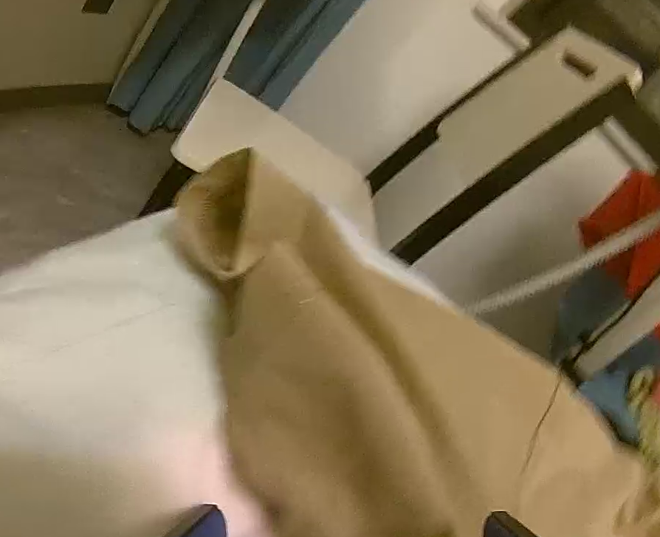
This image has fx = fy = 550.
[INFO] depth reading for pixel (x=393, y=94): 140 cm
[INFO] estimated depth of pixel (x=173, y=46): 143 cm
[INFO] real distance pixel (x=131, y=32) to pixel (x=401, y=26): 74 cm
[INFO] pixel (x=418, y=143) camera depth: 108 cm
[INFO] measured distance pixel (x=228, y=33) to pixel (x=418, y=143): 66 cm
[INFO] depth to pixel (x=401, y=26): 133 cm
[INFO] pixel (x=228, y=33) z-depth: 138 cm
